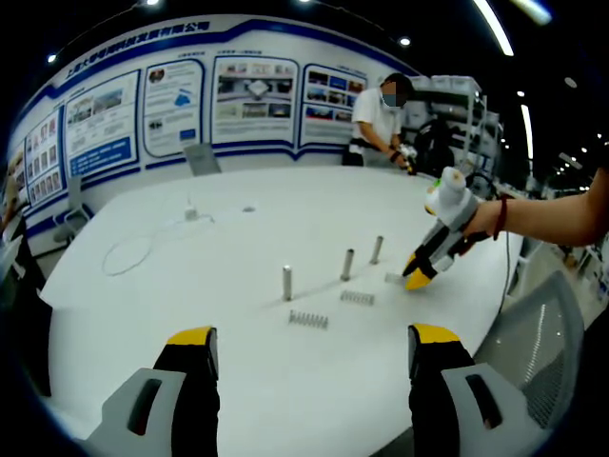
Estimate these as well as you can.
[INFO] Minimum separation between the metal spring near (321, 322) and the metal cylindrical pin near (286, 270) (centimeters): 2
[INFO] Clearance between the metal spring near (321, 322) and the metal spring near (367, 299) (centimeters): 5
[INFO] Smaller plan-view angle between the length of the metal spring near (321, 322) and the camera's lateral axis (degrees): 12
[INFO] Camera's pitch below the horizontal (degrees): 28
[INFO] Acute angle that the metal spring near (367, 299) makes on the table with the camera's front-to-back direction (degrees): 76
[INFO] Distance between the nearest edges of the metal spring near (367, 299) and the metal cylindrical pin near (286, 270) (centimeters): 8
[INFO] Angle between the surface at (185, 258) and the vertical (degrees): 90
